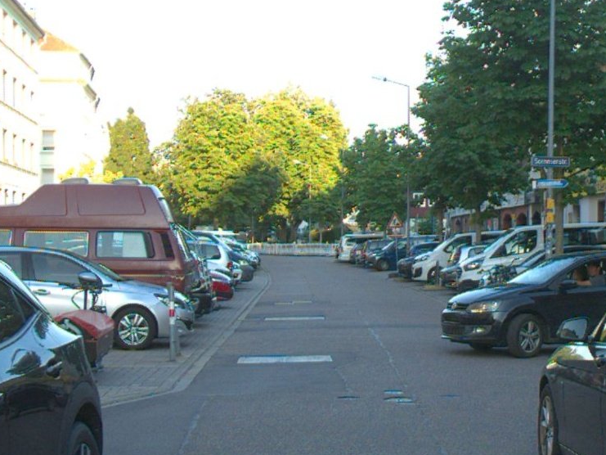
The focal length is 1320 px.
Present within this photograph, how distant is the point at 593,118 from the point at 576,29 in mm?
2062

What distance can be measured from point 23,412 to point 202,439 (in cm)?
507

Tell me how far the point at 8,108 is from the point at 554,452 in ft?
217

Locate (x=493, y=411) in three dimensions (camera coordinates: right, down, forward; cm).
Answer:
(175, 161, 1204)

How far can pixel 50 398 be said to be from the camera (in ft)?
19.9

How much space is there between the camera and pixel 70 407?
238 inches

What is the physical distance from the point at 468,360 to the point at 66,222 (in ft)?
26.9

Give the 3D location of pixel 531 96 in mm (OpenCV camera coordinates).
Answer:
(5165, -2818, 29621)

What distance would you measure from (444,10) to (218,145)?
154 ft

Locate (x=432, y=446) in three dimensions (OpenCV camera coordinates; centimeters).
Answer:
(100, 161, 1011)

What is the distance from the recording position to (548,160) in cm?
2793

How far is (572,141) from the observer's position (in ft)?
104

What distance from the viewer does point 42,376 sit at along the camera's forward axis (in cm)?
576

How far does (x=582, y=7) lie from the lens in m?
29.1

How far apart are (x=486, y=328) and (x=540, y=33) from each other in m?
12.6

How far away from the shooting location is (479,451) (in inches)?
385

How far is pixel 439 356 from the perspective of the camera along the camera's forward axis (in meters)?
18.1

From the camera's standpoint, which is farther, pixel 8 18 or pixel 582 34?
pixel 8 18

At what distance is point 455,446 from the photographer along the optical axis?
10028 mm
